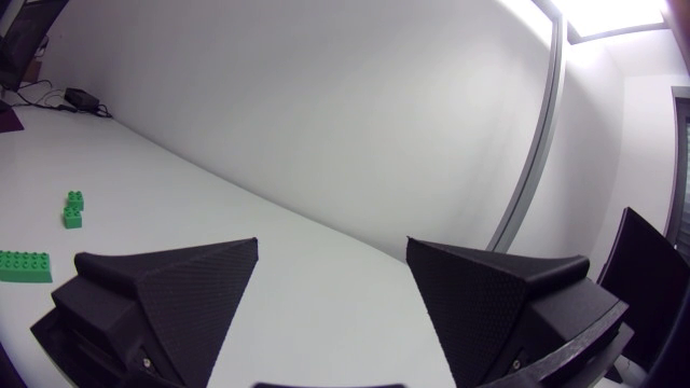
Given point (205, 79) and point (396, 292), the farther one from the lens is point (205, 79).
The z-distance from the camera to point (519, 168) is 79.7cm.
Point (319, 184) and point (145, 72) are 85.1cm apart.
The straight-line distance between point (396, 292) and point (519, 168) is 73.0cm.
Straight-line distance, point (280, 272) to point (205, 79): 69.4cm.
